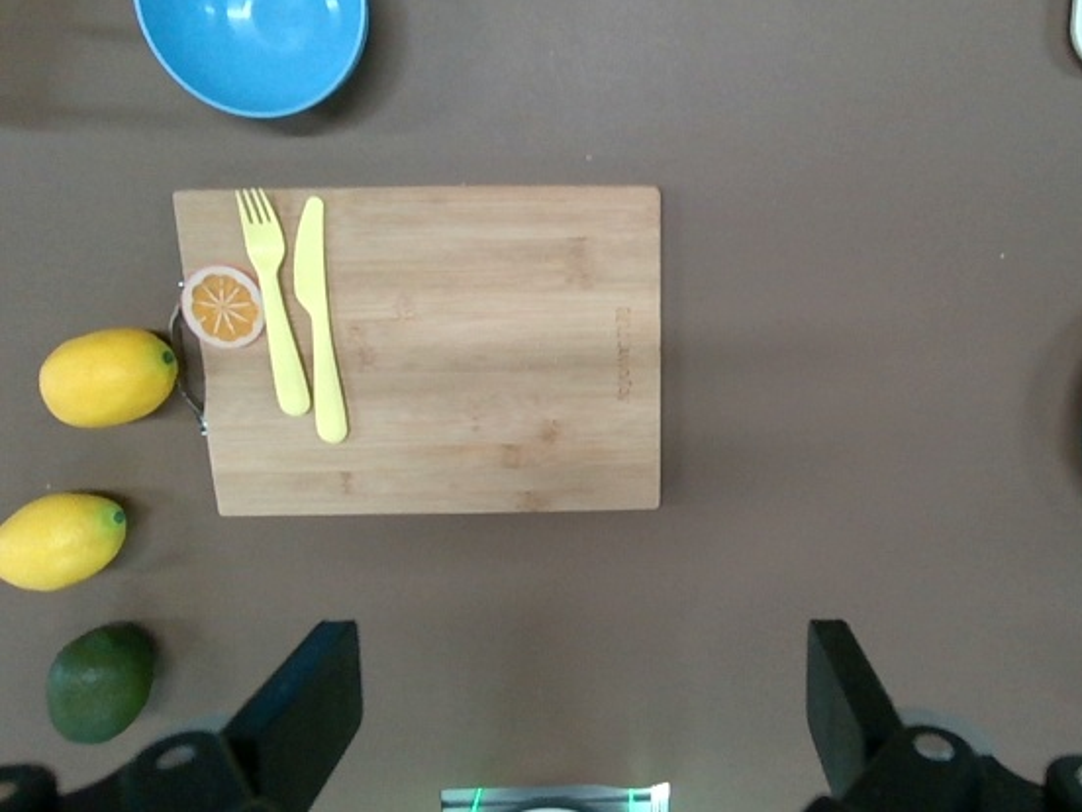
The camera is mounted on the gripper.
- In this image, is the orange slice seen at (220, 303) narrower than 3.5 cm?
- nope
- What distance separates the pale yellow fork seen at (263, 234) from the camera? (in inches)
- The distance between the lens and the pale yellow fork seen at (263, 234) is 20.1 in.
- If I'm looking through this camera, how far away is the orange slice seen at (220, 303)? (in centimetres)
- The orange slice seen at (220, 303) sits 52.2 cm from the camera.
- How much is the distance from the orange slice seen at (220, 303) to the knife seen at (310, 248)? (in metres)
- Going straight from the orange slice seen at (220, 303) to the knife seen at (310, 248) covers 0.075 m.
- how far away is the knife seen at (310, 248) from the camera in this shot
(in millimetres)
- The camera sees the knife seen at (310, 248) at a depth of 516 mm.
